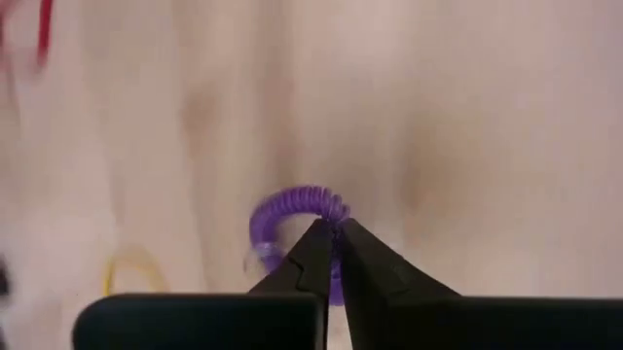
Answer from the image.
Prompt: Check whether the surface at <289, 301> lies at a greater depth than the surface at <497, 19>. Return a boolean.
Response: false

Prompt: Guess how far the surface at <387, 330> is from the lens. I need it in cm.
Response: 6.0 centimetres

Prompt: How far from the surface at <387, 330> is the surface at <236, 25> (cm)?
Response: 11.7 centimetres

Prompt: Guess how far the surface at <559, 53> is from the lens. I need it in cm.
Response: 10.1 centimetres

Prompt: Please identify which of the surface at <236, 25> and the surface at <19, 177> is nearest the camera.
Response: the surface at <236, 25>

